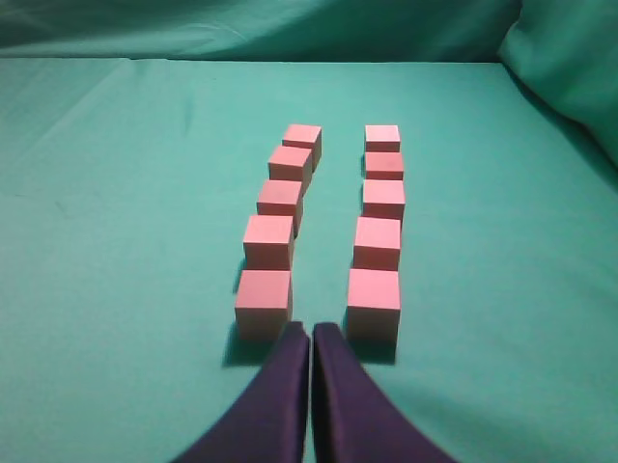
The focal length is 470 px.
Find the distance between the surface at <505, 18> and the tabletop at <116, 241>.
about 0.534 metres

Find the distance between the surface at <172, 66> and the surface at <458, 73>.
about 0.371 metres

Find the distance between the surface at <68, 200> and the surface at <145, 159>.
about 0.078 metres

